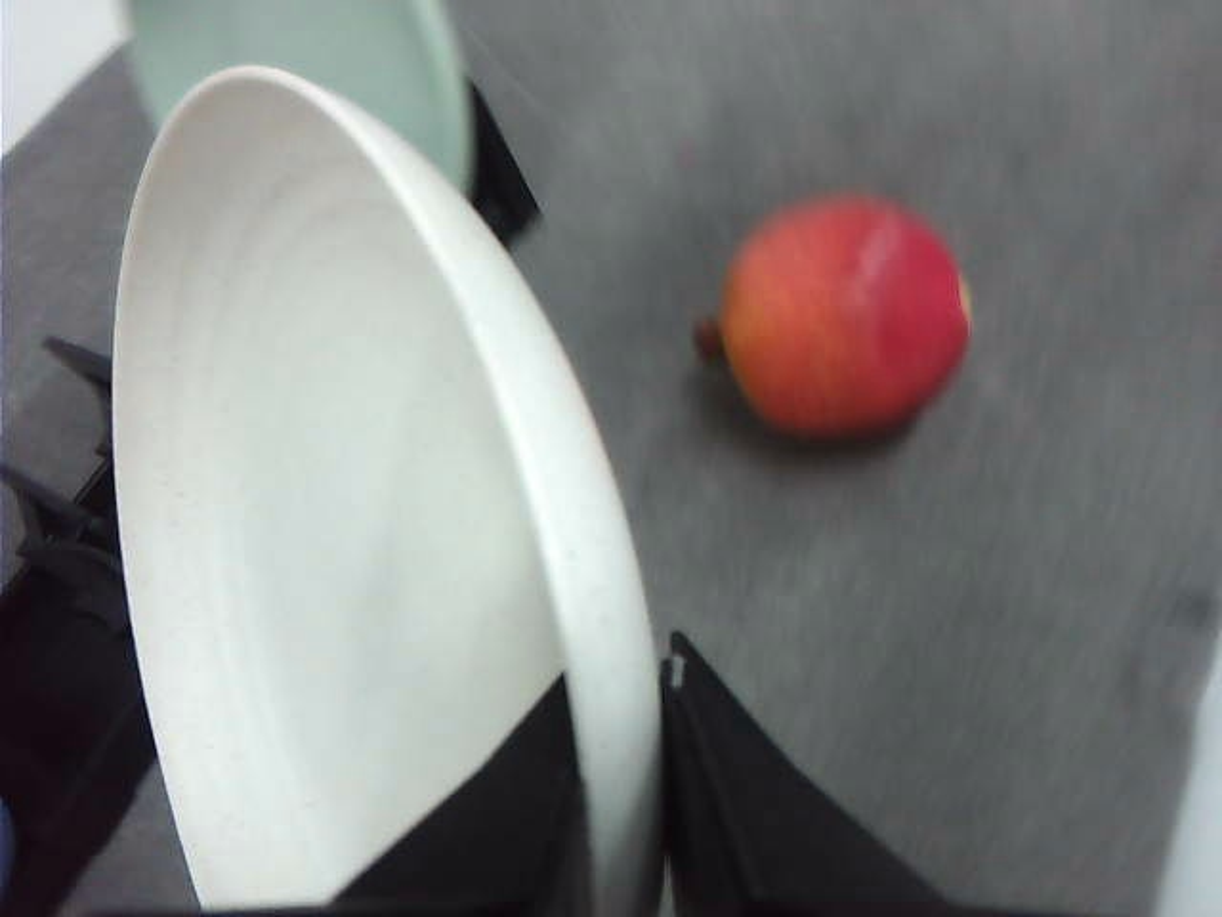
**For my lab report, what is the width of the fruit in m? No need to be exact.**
0.08

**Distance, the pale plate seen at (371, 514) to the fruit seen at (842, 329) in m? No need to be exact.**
0.15

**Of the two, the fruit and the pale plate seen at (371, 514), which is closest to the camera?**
pale plate

